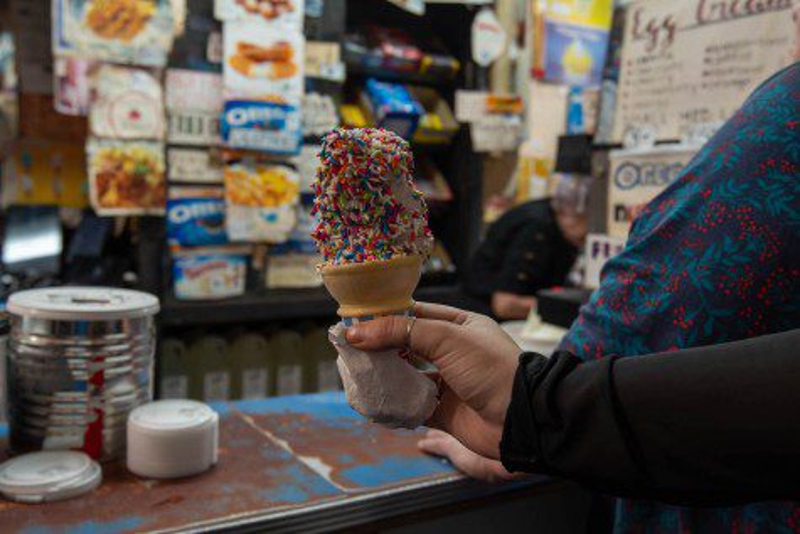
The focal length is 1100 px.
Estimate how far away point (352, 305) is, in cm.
80.8
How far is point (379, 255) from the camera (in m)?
0.791
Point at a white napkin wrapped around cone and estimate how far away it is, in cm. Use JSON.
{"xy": [383, 384], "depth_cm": 80.8}
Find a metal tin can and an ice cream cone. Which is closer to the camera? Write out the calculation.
Metal tin can: pixel (78, 368), depth ≈ 99.6 cm
Ice cream cone: pixel (373, 285), depth ≈ 79.7 cm
Comparison: 79.7 < 99.6
Closer: ice cream cone
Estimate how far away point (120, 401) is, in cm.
102.8
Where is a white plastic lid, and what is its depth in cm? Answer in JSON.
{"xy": [83, 304], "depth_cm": 102.2}
